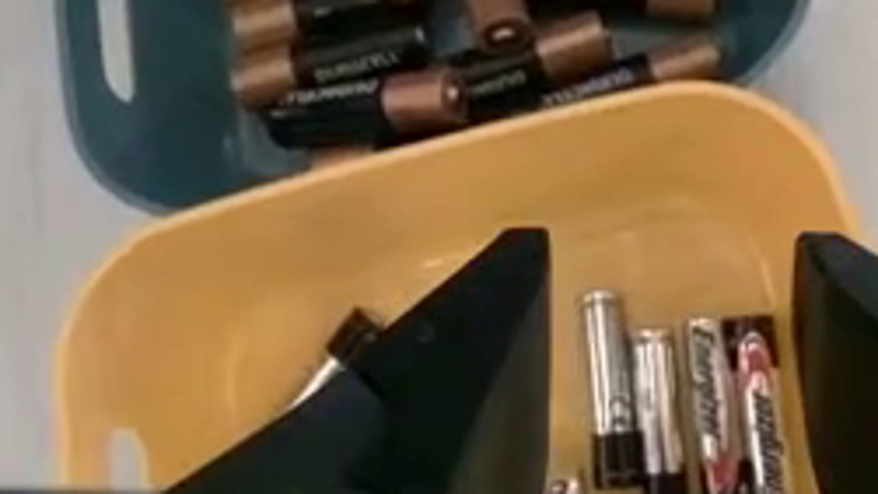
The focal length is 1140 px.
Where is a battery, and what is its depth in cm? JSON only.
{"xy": [613, 422], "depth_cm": 24.6}
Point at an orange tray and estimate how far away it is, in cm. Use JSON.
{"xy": [676, 183], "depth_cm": 25.6}
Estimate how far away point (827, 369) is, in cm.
9.2
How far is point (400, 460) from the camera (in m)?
0.06
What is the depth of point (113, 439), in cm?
22.6
